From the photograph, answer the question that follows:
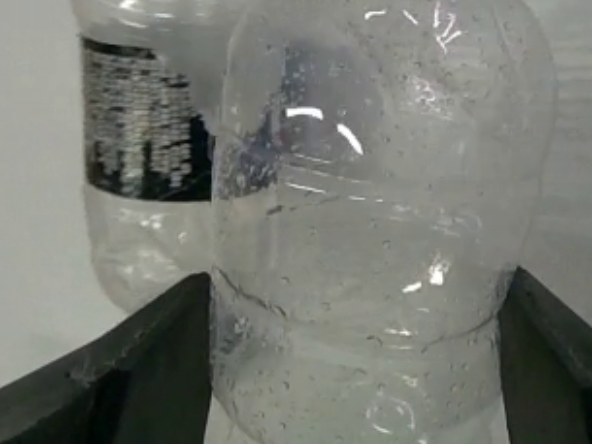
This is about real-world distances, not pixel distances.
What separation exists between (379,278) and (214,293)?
0.097ft

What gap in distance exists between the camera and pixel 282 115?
0.440ft

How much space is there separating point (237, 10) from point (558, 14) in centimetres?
8.2

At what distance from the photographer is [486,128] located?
0.132 m

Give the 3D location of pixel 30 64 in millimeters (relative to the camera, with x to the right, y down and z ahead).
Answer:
(-103, -62, 310)

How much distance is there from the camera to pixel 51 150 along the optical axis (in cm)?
31.0

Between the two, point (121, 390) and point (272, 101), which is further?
point (272, 101)

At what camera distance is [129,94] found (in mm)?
199

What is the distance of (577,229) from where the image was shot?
196mm

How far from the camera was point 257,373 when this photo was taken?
14.0 cm

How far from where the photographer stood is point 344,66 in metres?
0.130

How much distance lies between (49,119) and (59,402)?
0.237 m

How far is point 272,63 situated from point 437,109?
30 millimetres

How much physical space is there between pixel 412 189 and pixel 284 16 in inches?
1.50

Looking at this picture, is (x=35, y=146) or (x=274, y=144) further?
(x=35, y=146)

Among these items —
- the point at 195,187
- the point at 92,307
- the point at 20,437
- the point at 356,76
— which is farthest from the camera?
the point at 92,307

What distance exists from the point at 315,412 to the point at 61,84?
20.6 cm

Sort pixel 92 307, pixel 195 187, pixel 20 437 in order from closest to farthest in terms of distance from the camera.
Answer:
pixel 20 437
pixel 195 187
pixel 92 307

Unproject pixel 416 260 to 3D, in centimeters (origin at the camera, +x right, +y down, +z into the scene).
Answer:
(2.1, 0.7, 13.4)

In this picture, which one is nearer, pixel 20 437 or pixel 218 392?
pixel 20 437

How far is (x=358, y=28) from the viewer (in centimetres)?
13.0

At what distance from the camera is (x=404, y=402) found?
139mm

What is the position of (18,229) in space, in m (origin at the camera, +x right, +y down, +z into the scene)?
(-0.112, 0.003, 0.328)
